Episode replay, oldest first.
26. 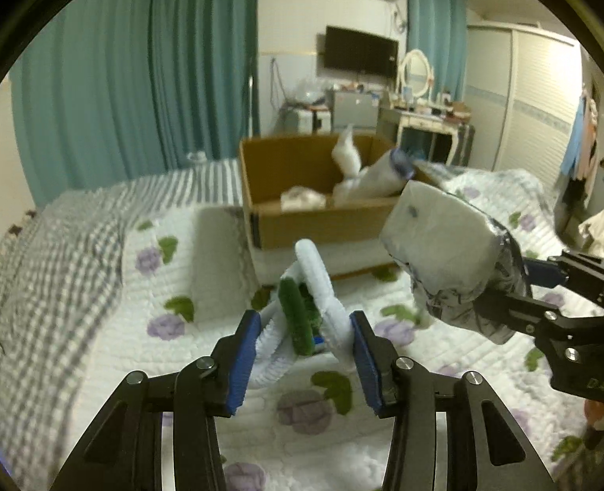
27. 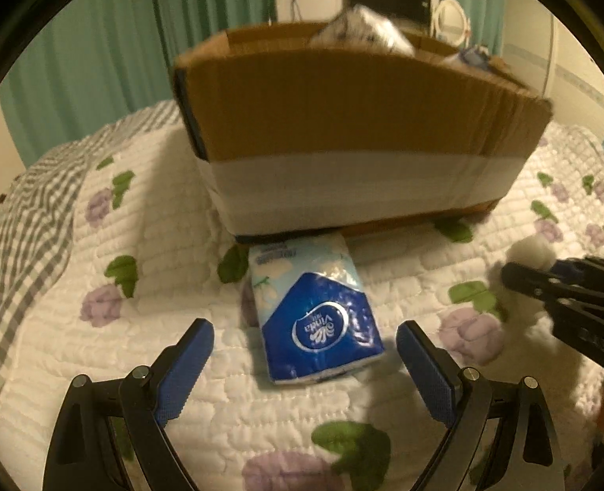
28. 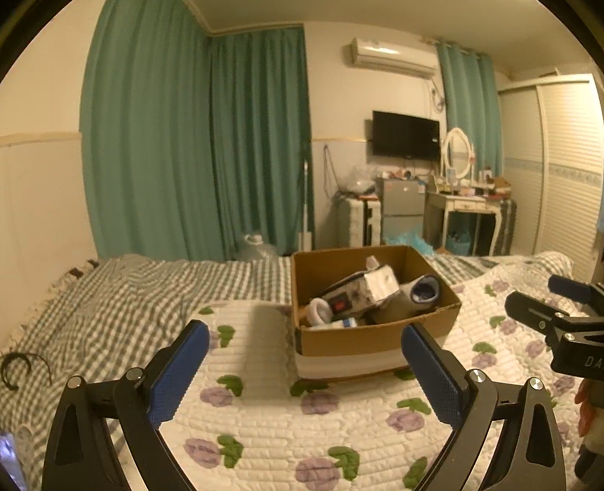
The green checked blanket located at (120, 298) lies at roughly 36 centimeters from the camera.
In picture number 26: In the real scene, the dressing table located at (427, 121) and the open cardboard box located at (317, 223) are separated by 220 centimeters, point to point.
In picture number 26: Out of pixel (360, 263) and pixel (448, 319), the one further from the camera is pixel (360, 263).
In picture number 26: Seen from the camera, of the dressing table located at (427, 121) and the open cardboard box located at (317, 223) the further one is the dressing table.
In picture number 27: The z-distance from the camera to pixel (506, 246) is 15 centimeters.
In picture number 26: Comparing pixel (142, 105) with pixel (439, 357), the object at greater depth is pixel (142, 105).
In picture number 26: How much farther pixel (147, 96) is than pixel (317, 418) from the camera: 119 centimeters.
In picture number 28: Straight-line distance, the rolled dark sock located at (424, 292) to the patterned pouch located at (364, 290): 9 centimeters.
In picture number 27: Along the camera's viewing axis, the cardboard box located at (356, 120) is 8 centimeters out.
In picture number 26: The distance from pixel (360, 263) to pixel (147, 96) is 207 centimeters.
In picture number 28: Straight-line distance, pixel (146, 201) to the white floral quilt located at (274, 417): 121 centimeters.
